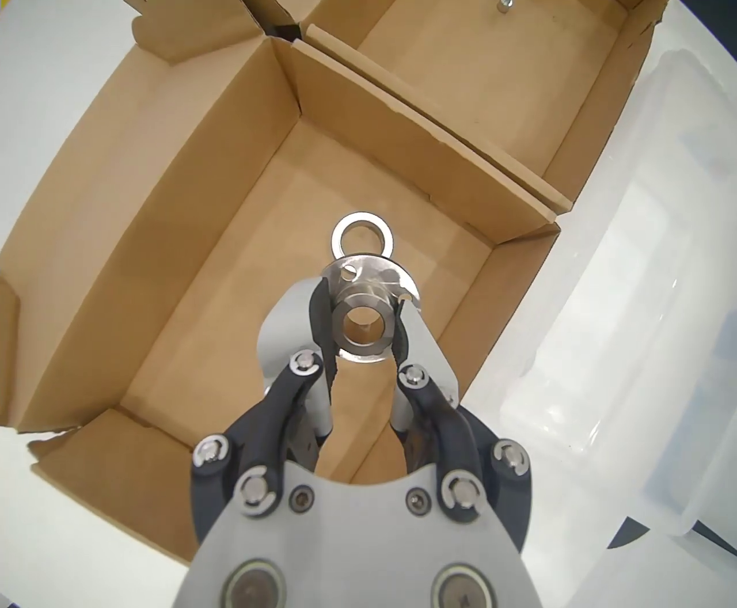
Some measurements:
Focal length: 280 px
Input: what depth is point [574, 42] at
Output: About 24.7 centimeters.
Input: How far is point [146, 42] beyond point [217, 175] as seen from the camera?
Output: About 7.0 centimeters.
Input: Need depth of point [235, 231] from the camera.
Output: About 22.5 centimeters.
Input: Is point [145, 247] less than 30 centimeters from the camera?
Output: Yes.
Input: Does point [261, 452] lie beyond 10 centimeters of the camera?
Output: No.
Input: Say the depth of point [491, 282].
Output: About 21.8 centimeters.
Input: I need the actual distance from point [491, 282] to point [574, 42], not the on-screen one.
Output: About 27.5 centimeters.
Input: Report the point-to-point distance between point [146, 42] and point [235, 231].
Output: About 25.6 centimeters.
